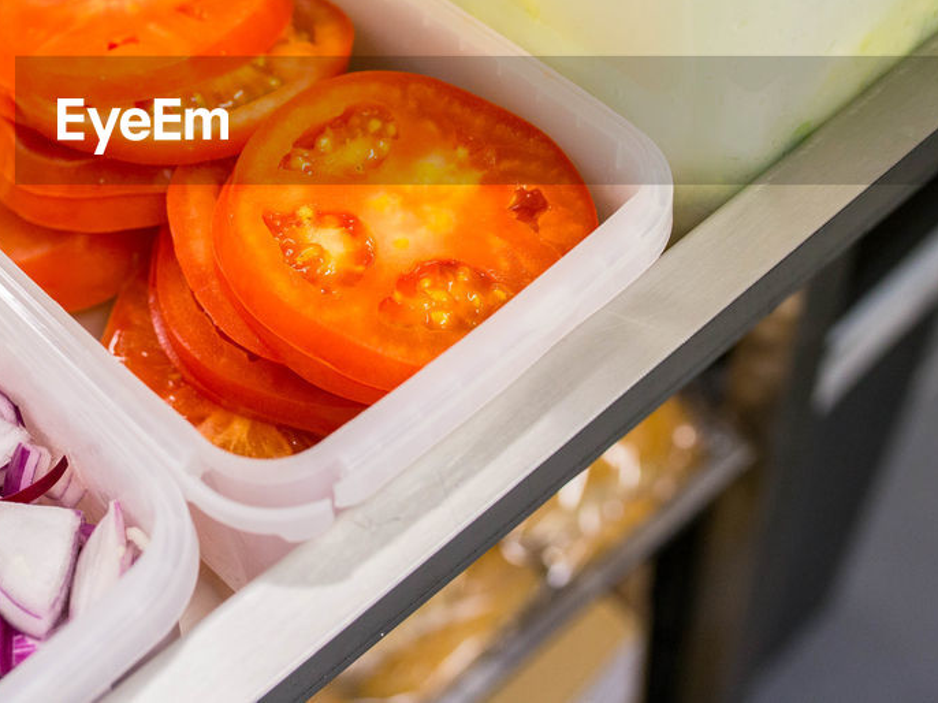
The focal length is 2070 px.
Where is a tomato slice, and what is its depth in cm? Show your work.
Pixel: (391, 218)
Edge pixels: (216, 260), (577, 177)
Span in the image = √((577 - 216)² + (260 - 177)²) = 370 px
Real span ≈ 6.8 cm
Distance = focal length · real span / span in the image = 2070 · 6.8 / 370 = 38.0 cm
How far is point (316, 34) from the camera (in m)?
0.427
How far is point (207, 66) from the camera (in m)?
0.408
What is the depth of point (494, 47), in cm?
40.5
